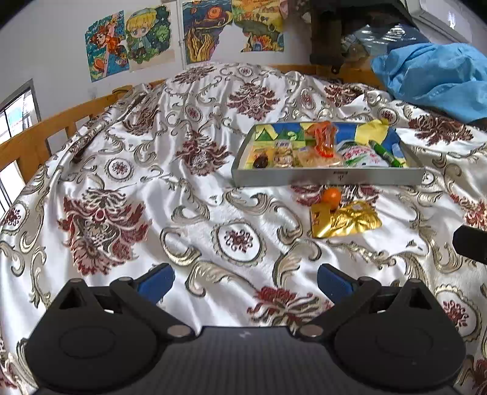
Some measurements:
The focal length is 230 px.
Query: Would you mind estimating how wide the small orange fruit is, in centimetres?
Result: For the small orange fruit, the width is 2.9 centimetres.
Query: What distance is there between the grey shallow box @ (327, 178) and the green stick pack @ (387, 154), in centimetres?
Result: Measured point to point, the grey shallow box and the green stick pack are 14.3 centimetres apart.
